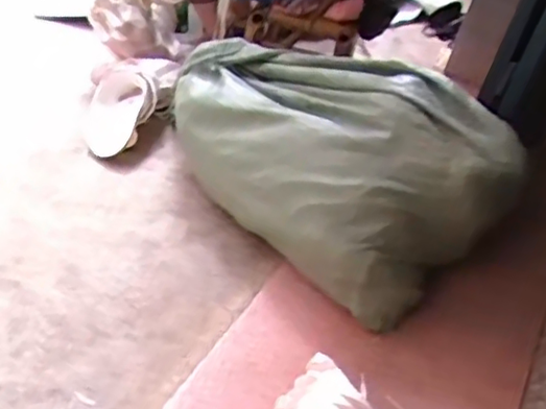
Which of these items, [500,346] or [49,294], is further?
[500,346]

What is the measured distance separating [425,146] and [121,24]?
90.1 cm

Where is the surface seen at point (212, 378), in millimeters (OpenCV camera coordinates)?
(-102, 293, 1109)

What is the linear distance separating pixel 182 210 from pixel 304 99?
37.9 cm

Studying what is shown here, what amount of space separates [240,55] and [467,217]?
603 mm

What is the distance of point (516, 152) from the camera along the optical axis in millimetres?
1280

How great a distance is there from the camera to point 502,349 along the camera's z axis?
1384mm

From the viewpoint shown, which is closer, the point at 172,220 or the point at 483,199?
the point at 483,199

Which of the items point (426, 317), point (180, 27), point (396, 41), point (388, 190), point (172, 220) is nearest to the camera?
point (388, 190)

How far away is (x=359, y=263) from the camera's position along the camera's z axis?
1.176m

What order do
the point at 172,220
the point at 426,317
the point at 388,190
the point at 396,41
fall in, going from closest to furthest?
the point at 388,190
the point at 426,317
the point at 172,220
the point at 396,41

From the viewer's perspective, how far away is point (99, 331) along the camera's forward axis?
1.183 meters

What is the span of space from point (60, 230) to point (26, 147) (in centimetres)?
33.3

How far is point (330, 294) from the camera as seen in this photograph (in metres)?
1.254

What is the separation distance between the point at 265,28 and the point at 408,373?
42.17 inches

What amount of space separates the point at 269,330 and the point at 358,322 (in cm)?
16.9

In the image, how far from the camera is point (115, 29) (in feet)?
5.575

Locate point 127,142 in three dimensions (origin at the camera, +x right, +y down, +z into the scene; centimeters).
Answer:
(-34.6, -14.8, 157.0)

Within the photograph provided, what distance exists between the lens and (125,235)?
138.8 centimetres

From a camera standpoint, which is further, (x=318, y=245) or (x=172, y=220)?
(x=172, y=220)

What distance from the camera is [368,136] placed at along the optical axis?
4.027 feet

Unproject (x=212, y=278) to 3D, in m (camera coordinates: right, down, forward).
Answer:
(-0.122, 0.148, 1.323)

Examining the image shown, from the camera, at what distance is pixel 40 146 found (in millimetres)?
1587
